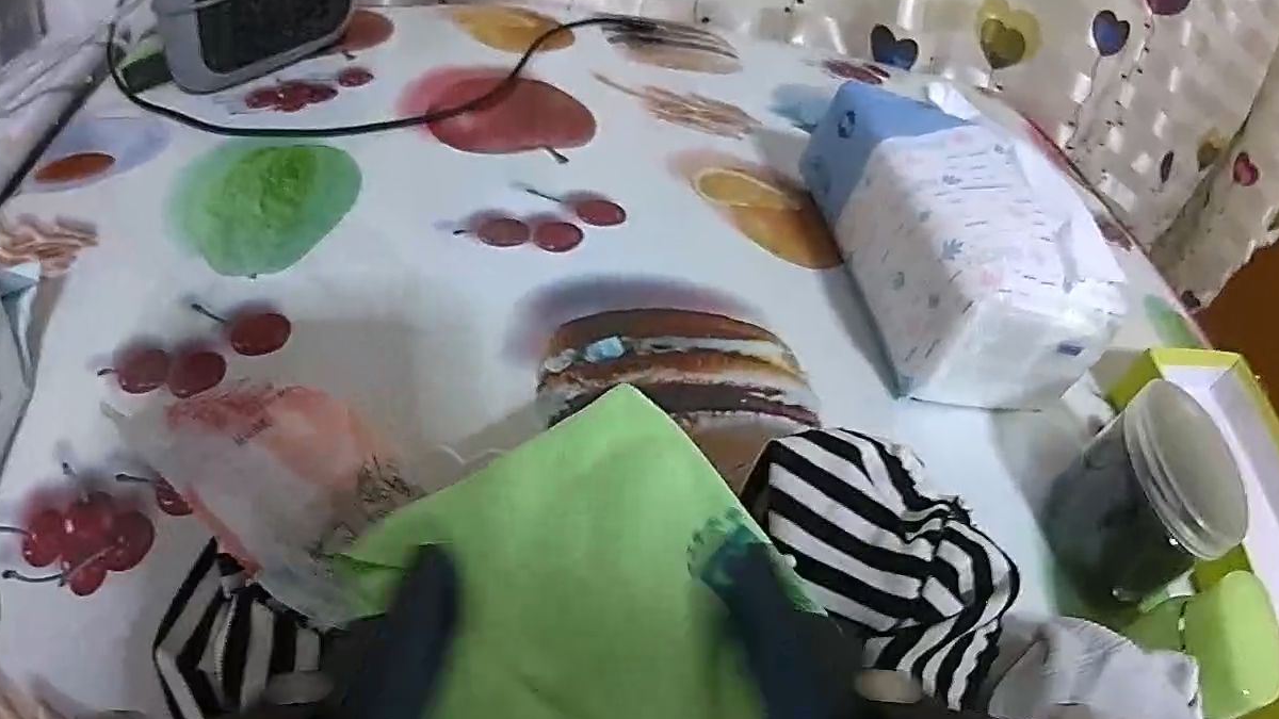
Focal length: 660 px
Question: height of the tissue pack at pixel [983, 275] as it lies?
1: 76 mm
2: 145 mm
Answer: 1

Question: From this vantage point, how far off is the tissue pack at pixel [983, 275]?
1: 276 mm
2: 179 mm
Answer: 2

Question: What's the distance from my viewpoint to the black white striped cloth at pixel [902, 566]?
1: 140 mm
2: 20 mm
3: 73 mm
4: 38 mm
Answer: 1

